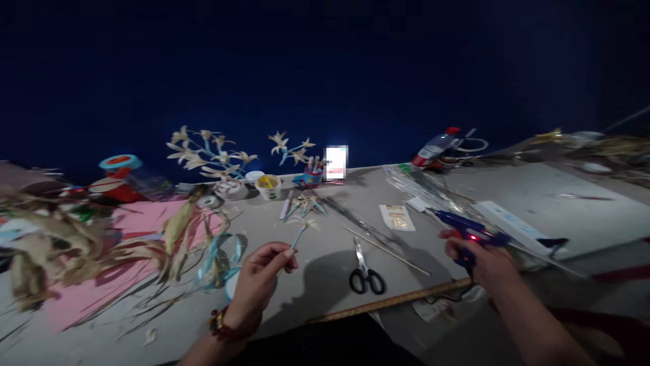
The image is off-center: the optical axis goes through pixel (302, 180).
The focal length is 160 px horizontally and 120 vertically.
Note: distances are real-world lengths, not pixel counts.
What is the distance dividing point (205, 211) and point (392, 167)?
27.67 inches

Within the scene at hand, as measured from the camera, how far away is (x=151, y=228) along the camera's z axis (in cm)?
40.9

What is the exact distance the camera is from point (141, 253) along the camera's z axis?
35.6cm

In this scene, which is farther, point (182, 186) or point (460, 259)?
point (182, 186)

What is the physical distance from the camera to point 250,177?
0.515m

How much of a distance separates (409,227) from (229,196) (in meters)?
0.536

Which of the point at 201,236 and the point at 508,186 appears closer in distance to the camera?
the point at 201,236

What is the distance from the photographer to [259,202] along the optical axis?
0.500 meters

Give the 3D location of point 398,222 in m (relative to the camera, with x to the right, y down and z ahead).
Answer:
(0.276, 0.159, 0.457)

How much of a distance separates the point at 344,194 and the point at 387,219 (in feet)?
0.511

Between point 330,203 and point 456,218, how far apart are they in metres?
0.285

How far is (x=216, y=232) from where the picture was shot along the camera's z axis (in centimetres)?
41.6

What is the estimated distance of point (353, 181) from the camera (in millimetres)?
586

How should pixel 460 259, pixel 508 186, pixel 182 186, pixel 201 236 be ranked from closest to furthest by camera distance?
pixel 460 259 < pixel 201 236 < pixel 182 186 < pixel 508 186

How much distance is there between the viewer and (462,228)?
11.77 inches

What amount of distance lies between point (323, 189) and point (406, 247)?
30.4cm

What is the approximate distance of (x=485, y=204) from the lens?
0.506m

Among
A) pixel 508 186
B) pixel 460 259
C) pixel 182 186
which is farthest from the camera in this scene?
pixel 508 186

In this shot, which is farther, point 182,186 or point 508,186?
point 508,186

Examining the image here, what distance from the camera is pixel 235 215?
1.496ft

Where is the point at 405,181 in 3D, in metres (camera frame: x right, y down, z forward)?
(0.376, 0.002, 0.582)

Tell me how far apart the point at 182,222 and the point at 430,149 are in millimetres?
840

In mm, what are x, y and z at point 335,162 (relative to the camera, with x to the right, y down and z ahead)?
(112, -84, 542)
